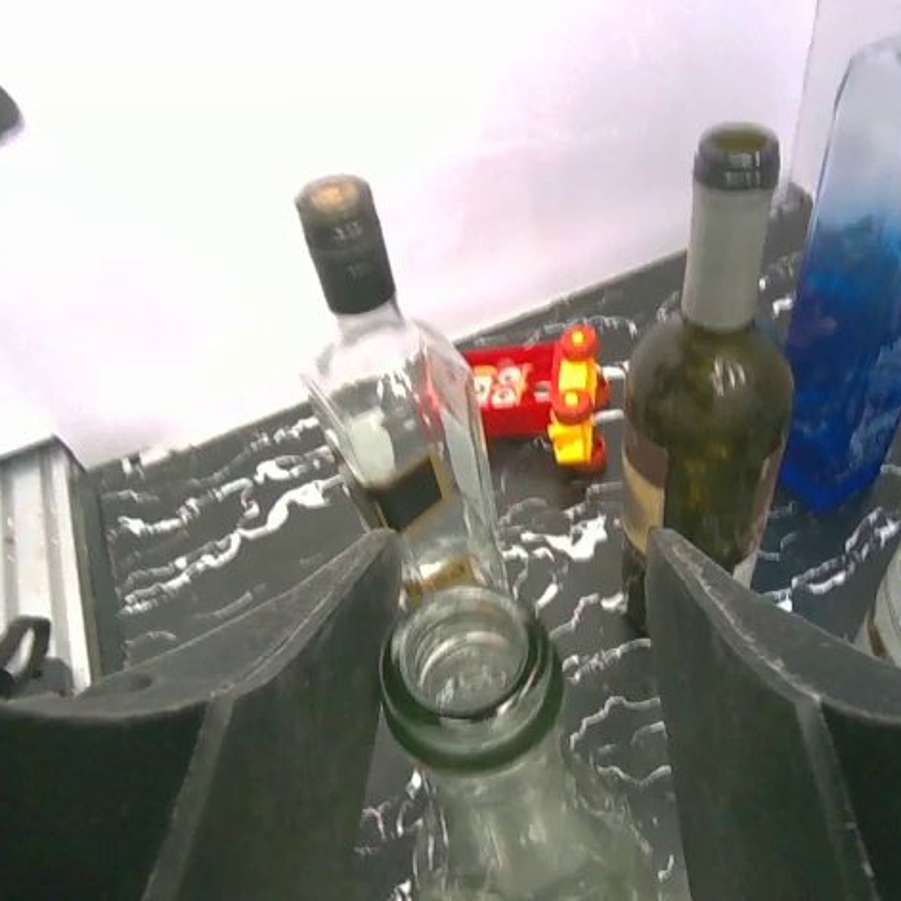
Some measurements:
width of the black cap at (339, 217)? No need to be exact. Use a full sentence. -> The width of the black cap at (339, 217) is 3 cm.
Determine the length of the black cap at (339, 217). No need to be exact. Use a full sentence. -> Based on the photo, the length of the black cap at (339, 217) is estimated at 5 cm.
